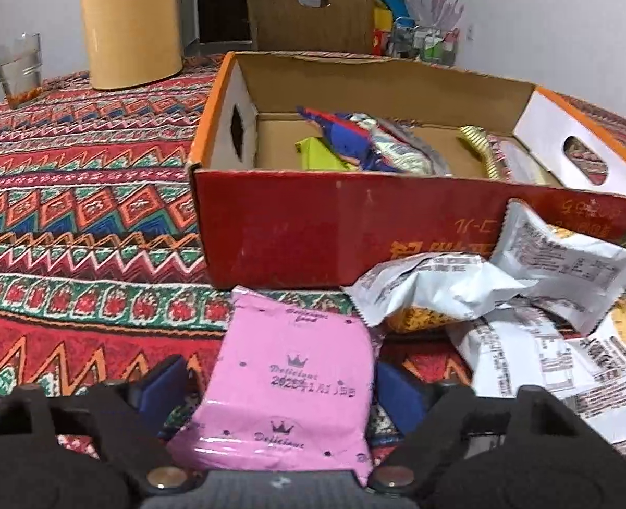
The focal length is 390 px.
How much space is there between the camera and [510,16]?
1.247 meters

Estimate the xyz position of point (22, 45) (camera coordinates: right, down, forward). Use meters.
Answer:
(-0.415, -0.314, 0.389)

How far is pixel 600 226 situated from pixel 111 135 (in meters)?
0.408

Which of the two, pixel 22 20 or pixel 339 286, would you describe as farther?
pixel 22 20

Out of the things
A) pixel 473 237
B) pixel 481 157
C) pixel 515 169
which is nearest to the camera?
pixel 473 237

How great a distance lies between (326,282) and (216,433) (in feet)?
0.313

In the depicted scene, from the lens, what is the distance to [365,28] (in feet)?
3.420

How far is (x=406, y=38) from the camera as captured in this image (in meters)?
1.874

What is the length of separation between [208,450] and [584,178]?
14.19 inches

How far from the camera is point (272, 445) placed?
0.398ft

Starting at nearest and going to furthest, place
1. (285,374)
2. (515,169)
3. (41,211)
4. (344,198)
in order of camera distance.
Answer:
1. (285,374)
2. (344,198)
3. (41,211)
4. (515,169)

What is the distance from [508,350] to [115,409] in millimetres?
143

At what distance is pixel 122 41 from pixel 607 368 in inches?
23.00

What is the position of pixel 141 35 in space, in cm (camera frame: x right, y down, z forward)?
(-22.0, -29.4, 42.2)

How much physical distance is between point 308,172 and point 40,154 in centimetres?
31.7

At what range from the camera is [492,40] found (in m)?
1.418

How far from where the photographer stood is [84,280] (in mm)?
190

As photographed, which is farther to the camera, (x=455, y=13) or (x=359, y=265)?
(x=455, y=13)

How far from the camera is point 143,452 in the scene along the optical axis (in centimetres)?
6.3

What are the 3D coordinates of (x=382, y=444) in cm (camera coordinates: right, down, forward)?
(2.9, 7.4, 13.9)

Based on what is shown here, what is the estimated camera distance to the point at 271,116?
1.164 ft

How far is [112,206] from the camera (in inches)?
9.59

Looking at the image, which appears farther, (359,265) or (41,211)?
(41,211)
